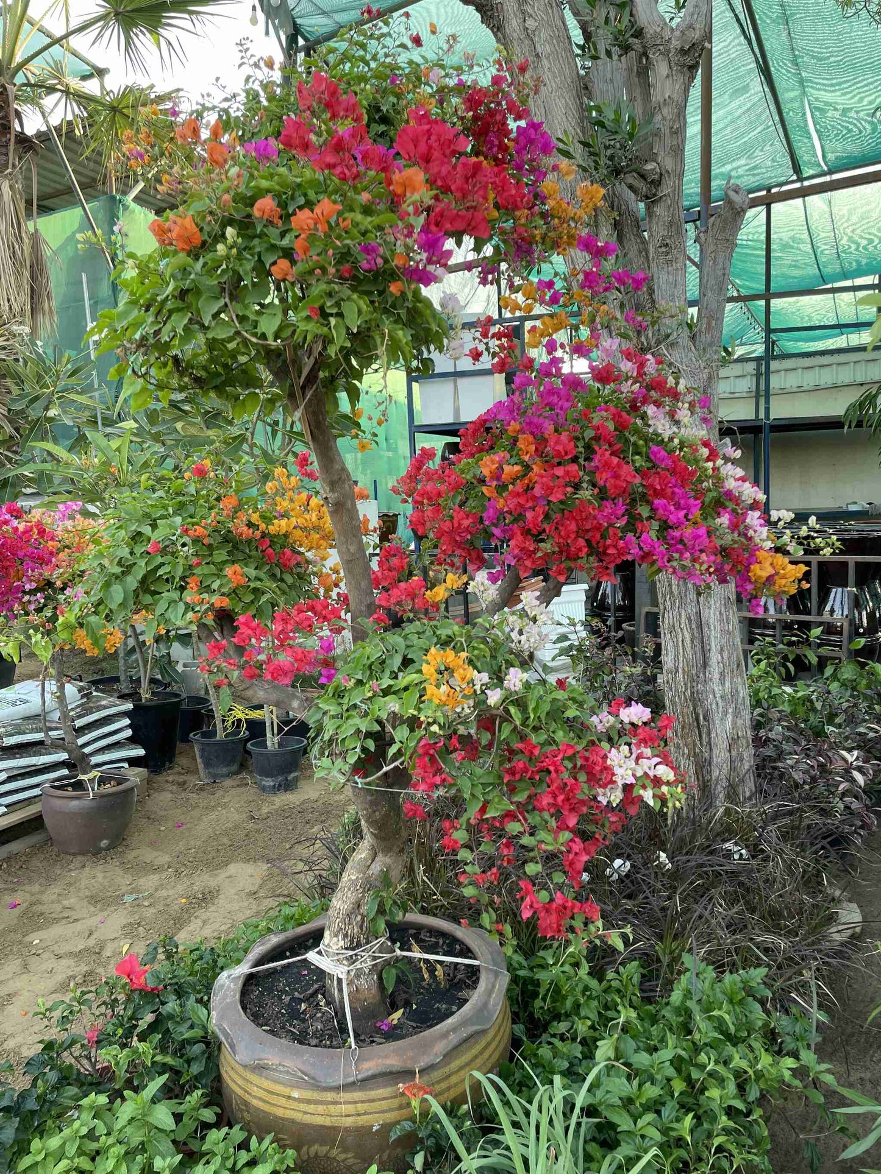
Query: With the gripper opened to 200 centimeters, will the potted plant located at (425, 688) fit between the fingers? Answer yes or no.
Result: Yes
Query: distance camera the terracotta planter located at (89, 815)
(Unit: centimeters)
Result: The z-distance from the camera to the terracotta planter located at (89, 815) is 394.5 centimeters.
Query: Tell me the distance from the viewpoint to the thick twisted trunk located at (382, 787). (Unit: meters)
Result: The distance between the lens and the thick twisted trunk located at (382, 787) is 2.231 meters.
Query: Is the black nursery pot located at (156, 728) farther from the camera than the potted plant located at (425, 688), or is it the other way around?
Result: Of the black nursery pot located at (156, 728) and the potted plant located at (425, 688), the one farther from the camera is the black nursery pot.
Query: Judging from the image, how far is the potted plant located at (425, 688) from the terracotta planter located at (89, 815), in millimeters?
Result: The estimated distance from the terracotta planter located at (89, 815) to the potted plant located at (425, 688) is 2486 millimeters.
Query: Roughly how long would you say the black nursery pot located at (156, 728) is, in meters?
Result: Physically, the black nursery pot located at (156, 728) is about 0.389 meters in length.
